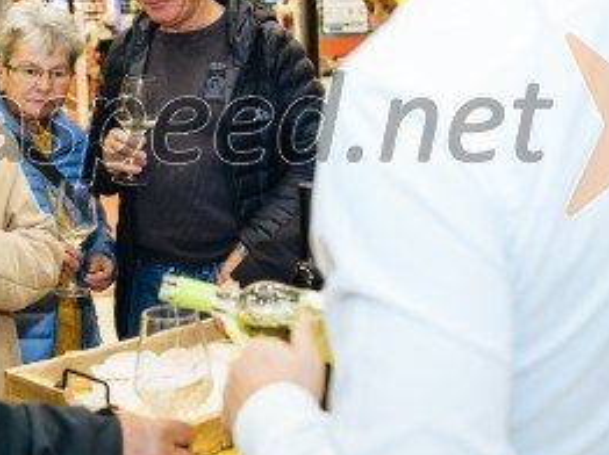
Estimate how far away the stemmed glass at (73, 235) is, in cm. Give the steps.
Edges: (70, 180), (79, 297)
Physical size ≈ 29.6 cm
Size in pixels = √((79 - 70)² + (297 - 180)²) = 117 px
Focal length ≈ 1050 px
Depth = focal length · physical size / size in pixels = 1050 · 29.6 / 117 = 265.6 cm
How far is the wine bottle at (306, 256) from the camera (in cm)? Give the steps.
Edges: (308, 183), (308, 288)
Physical size ≈ 22.1 cm
Size in pixels = 288 - 183 = 105 px
Depth = focal length · physical size / size in pixels = 1050 · 22.1 / 105 = 221.0 cm
